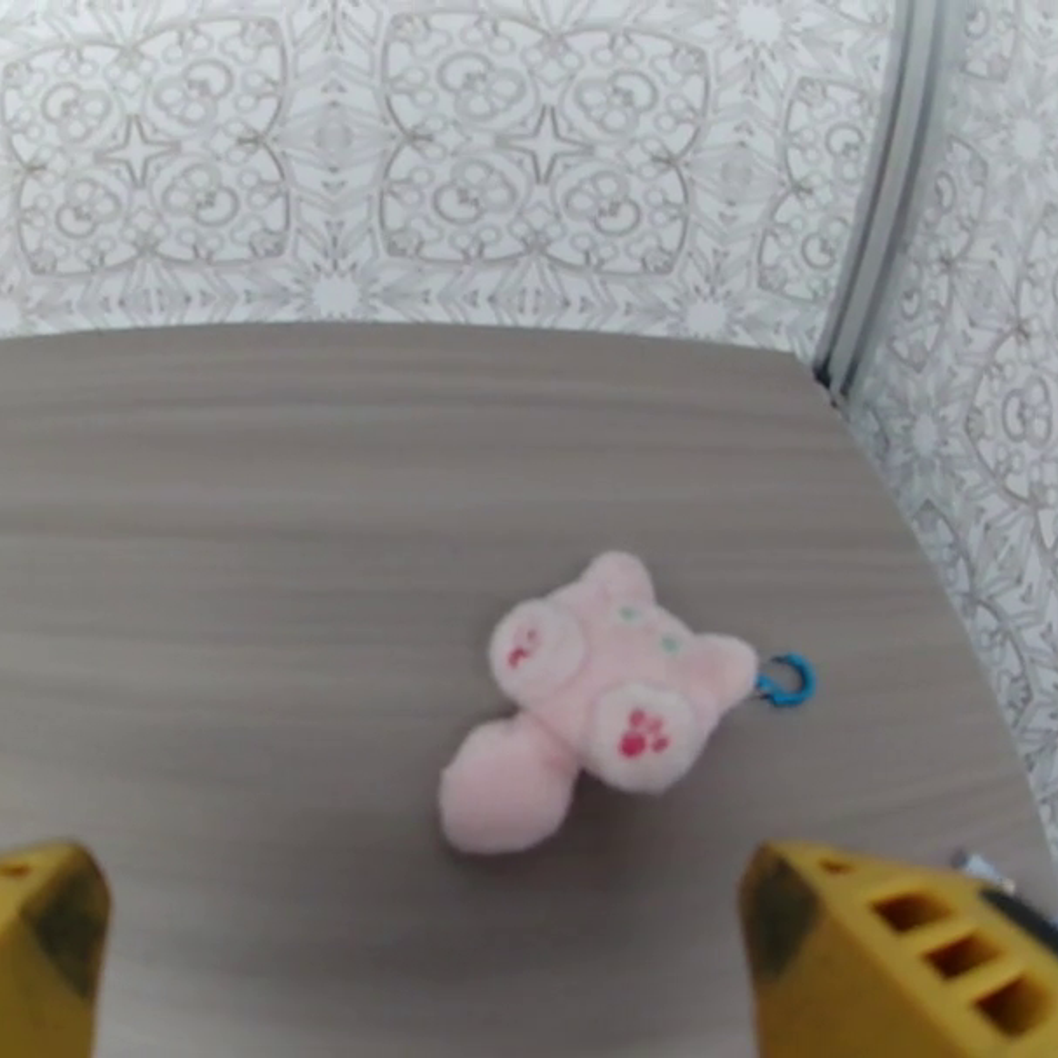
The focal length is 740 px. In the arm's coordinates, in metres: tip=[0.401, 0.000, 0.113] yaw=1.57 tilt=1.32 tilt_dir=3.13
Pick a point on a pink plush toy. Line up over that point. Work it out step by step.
Pink plush toy: pixel (595, 699)
Where the gripper would land: (435, 1017)
Gap right in the picture ≈ 0.043 m
Gap up in the picture ≈ 0.080 m
Picture right, in the arm's axes = (cos(yaw), sin(yaw)) = (cos(1.57), sin(1.57)) = (0.001, 1.000)
Picture up, in the arm's axes = (-sin(yaw), cos(yaw)) = (-1.000, 0.001)
Move = gap right · picture right + gap up · picture up = 0.043 · (0.001, 1.000) + 0.080 · (-1.000, 0.001) = (-0.080, 0.043) m
New position = tip + move = (0.401, 0.000) + (-0.080, 0.043) = (0.321, 0.043) m
Length of the move = √((-0.080)² + 0.043²) = 0.091 m
Lined up before moving (within 0.02 m)? 0.091 ≥ 0.02, so no
